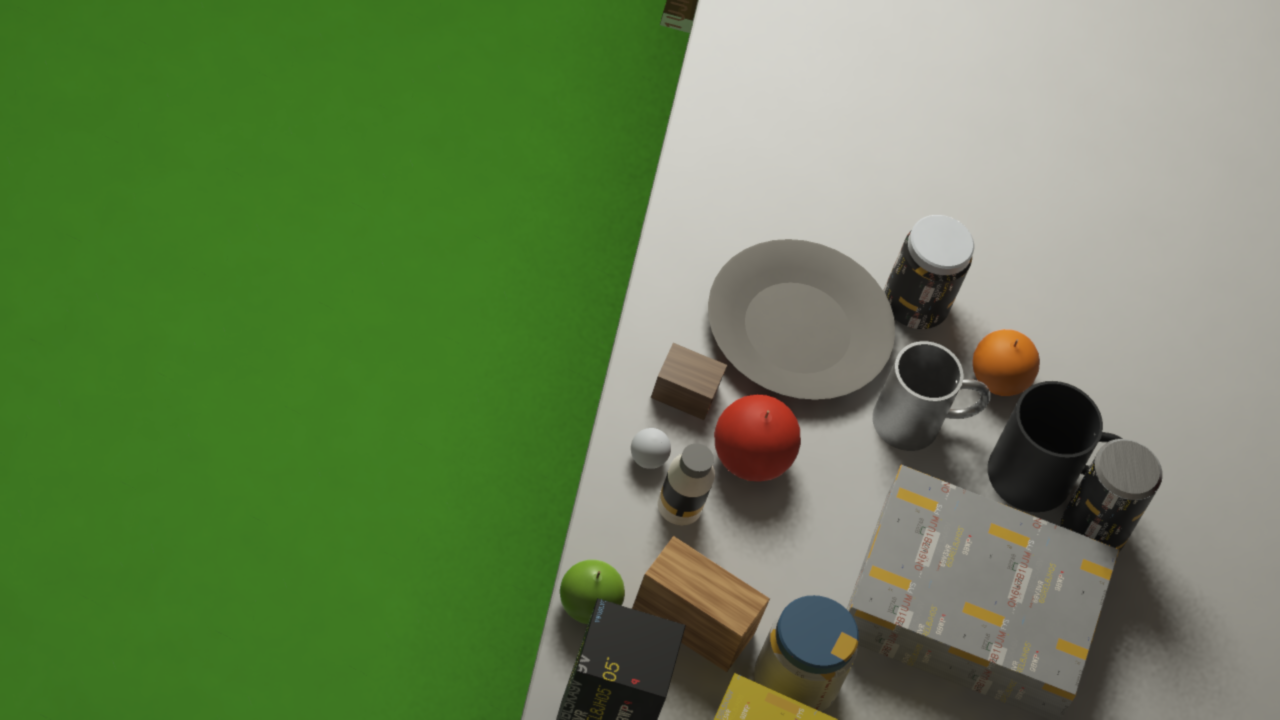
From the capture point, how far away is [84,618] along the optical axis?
13.365 ft

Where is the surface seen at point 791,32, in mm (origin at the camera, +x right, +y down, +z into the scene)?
(158, -342, 3529)

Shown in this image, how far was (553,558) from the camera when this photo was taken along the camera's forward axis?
4.24 metres

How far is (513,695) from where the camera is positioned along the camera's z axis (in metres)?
4.12

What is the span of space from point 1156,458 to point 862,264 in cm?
38.6

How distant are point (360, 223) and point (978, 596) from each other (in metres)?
1.55

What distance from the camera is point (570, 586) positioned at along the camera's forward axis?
10.068ft

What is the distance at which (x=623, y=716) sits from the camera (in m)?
2.90

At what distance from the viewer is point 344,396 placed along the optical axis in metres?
4.31

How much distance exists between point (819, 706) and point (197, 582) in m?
1.27

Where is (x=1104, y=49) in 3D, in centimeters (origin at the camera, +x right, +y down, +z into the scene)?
(49.4, -33.1, 359.4)

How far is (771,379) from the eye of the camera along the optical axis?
10.725ft

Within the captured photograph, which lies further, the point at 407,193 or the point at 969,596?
the point at 407,193

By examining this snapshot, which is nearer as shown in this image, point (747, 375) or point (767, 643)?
point (767, 643)

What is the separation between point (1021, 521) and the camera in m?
3.18

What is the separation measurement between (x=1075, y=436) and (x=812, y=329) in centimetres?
27.9

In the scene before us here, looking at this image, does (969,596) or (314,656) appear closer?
(969,596)

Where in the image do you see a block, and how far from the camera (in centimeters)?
(688,381), 322.0 centimeters
